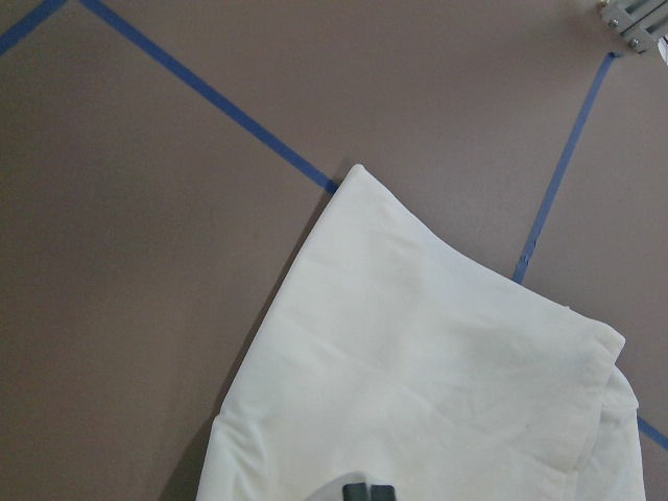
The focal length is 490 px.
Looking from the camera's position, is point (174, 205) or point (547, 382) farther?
point (547, 382)

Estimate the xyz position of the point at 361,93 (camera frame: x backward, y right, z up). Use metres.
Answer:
(-0.399, 0.022, 0.131)

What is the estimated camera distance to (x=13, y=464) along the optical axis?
0.257 metres

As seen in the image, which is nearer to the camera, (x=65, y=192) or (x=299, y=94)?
(x=65, y=192)

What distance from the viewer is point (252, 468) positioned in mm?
298

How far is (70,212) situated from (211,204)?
85mm

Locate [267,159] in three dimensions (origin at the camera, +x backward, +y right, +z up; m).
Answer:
(-0.354, -0.049, 0.069)

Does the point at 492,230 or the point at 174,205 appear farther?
the point at 492,230

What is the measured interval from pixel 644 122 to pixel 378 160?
0.338 m

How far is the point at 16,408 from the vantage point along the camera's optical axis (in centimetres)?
26.4

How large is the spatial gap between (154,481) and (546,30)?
1.756ft

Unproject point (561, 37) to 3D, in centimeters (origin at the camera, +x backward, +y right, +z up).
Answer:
(-50.9, 23.8, 22.8)

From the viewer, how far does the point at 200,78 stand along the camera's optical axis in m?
0.351

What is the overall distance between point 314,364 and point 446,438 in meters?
0.112

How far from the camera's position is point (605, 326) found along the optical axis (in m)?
0.424

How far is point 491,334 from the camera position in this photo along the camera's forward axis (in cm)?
38.4

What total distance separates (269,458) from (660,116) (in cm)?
54.6

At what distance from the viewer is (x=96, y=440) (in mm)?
274

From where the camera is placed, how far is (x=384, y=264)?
0.364 m

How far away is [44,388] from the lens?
0.889 feet

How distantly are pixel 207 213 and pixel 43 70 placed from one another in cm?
13.8

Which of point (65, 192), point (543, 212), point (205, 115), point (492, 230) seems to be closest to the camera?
point (65, 192)

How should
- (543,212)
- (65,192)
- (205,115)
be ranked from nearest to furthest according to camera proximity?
(65,192) < (205,115) < (543,212)
